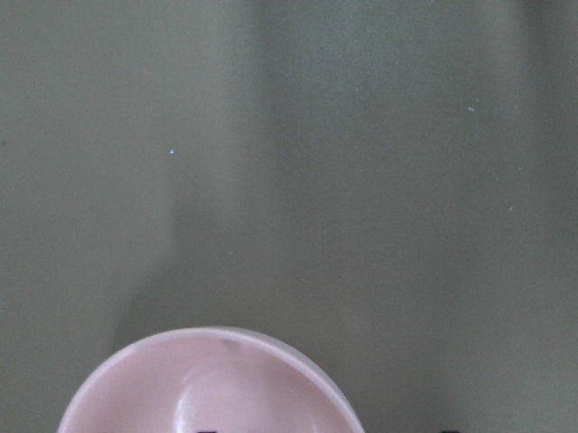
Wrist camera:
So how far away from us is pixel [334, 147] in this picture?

The depth is 20.7 centimeters.

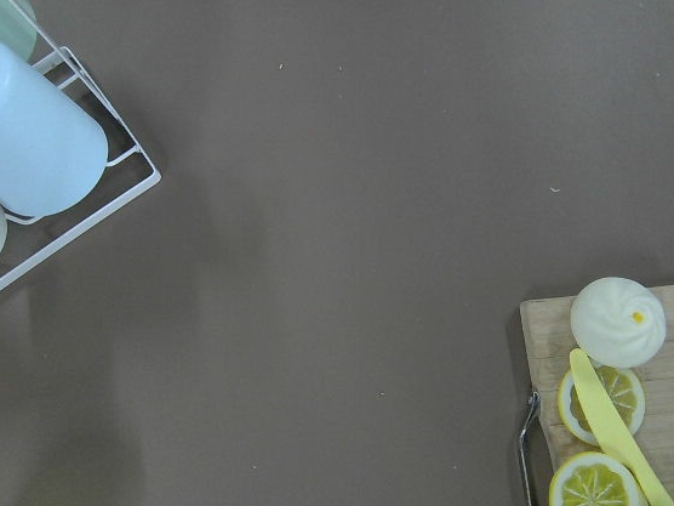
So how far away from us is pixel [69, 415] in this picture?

The depth is 39.5 centimeters.

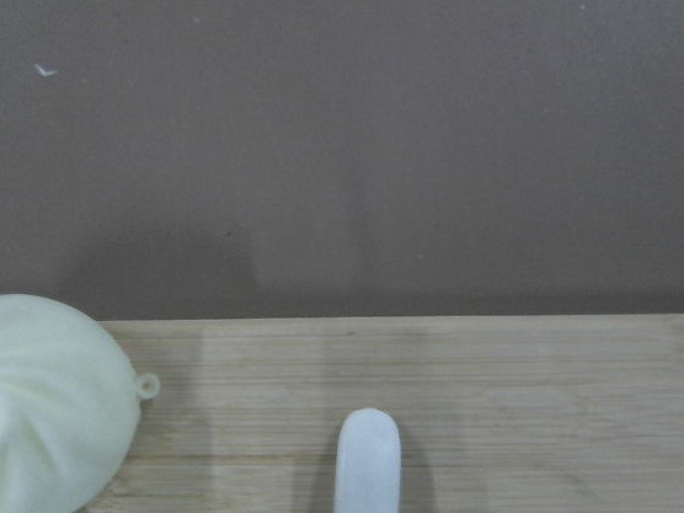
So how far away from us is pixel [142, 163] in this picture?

The depth is 18.7 centimeters.

